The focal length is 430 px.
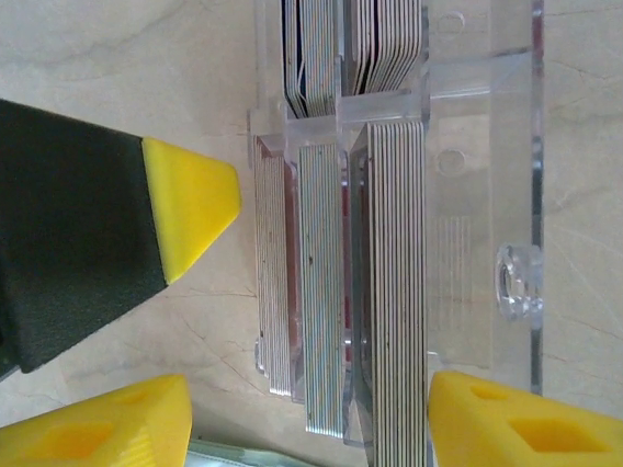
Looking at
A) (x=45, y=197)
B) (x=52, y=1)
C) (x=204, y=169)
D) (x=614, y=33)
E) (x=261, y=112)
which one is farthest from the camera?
(x=52, y=1)

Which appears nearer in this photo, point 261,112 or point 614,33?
point 614,33

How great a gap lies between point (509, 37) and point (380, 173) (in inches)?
4.75

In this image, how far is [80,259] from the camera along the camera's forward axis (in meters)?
0.093

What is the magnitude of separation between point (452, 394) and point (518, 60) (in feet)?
0.477

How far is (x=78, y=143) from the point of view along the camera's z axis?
9.0 cm

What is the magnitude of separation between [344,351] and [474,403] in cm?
3.6

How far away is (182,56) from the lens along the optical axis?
0.219m

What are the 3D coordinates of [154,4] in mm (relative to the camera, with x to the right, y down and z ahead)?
(-83, -120, 222)

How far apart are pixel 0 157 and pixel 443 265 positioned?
15.9 cm

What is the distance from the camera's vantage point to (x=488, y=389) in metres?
0.080

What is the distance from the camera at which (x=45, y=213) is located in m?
0.088

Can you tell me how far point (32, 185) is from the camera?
0.283 ft

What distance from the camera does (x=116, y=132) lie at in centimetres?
9.4

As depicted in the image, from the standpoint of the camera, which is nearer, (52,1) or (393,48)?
(393,48)

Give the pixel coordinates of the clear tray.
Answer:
(482, 298)

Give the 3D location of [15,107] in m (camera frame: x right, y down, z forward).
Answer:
(-0.058, -0.025, 0.083)

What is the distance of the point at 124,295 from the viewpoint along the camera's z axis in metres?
0.099
